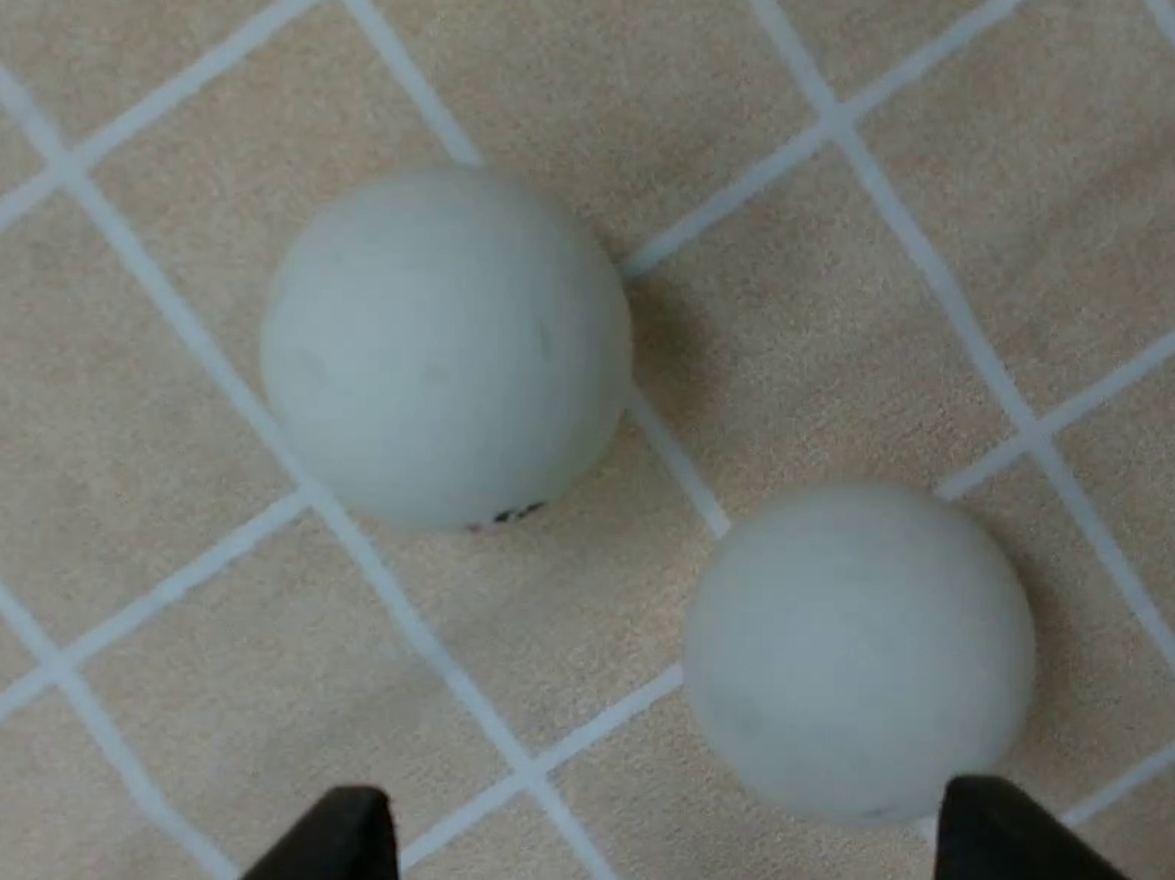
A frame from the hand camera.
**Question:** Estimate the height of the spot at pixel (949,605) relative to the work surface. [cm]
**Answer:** It's 3.2 centimeters up.

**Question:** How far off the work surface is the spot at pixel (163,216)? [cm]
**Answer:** It's 0.0 centimeters up.

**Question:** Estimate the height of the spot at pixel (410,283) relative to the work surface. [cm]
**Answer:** Its height is 3.6 centimeters.

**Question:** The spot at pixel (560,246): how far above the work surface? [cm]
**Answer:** Its height is 2.9 centimeters.

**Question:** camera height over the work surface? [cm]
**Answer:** It's 16.9 centimeters up.

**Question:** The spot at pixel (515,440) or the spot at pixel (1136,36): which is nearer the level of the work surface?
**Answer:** It's the spot at pixel (1136,36).

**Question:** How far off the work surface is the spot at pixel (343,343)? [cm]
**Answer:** It's 3.6 centimeters up.

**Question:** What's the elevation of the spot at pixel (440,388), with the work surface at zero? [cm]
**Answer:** Its height is 3.8 centimeters.

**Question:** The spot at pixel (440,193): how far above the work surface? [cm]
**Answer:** Its height is 2.9 centimeters.

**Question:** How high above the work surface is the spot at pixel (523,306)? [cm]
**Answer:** Its height is 3.6 centimeters.

